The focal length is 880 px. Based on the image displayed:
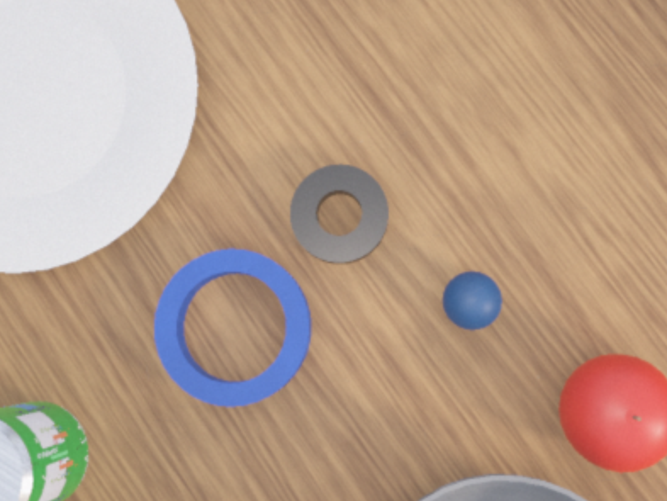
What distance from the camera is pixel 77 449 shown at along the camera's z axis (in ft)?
1.95

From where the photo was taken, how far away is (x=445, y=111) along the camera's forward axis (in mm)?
631

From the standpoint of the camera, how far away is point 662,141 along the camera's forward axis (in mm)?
621

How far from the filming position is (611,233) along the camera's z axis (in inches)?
24.30

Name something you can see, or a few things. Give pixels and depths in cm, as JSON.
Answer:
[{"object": "plate", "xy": [21, 97], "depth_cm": 64.4}]

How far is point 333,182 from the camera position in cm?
61.1

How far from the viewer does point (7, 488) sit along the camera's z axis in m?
0.51

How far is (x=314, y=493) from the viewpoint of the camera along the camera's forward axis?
0.61 metres

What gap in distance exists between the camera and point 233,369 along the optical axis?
0.62 meters
